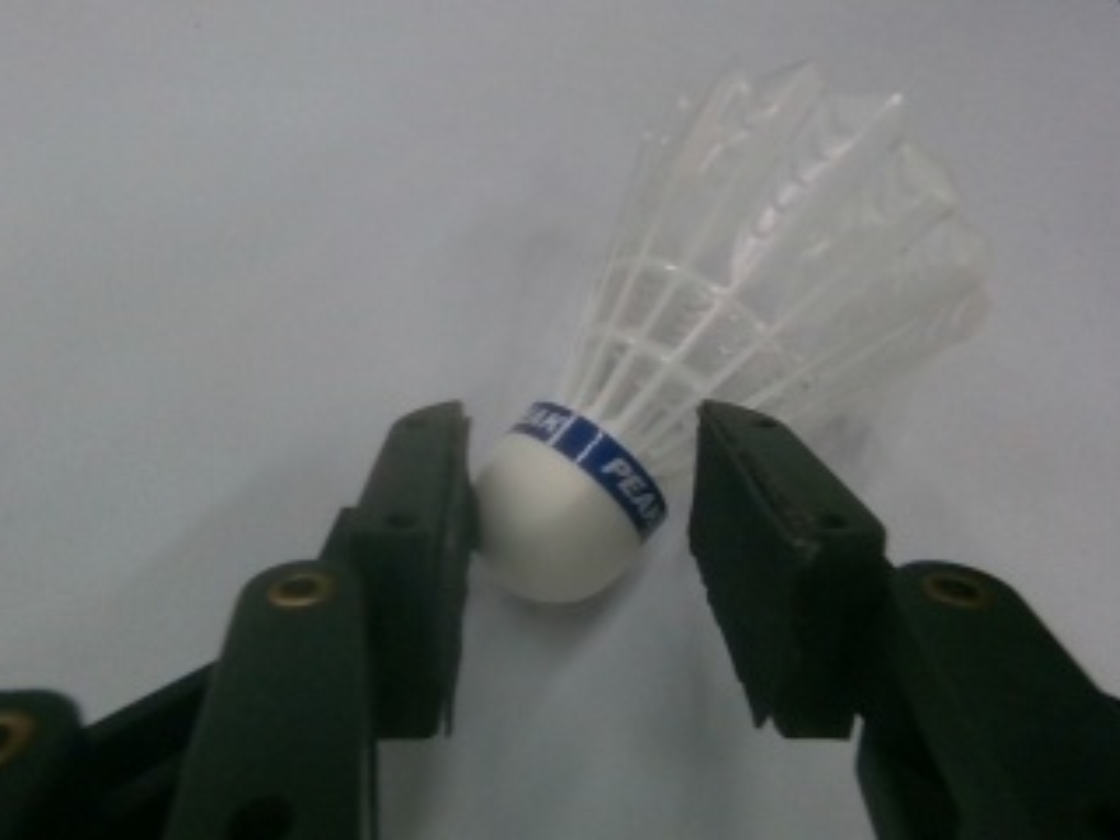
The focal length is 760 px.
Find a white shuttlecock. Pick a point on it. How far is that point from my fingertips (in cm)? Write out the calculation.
Where the fingertips would meet: at (573, 470), depth ≈ 11.4 cm
White shuttlecock: at (799, 264), depth ≈ 10.0 cm
Ahead = object depth - fingertip depth = 10.0 - 11.4 = -1.4 cm
Right of the fingertips ≈ 2.9 cm
Down from the fingertips ≈ -2.8 cm
Straight-line distance = sqrt(ahead^2 + right^2 + down^2) = sqrt((-1.4)^2 + 2.9^2 + (-2.8)^2) = 4.3 cm
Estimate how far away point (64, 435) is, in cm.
11.5
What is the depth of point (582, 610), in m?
0.117
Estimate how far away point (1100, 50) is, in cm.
26.3
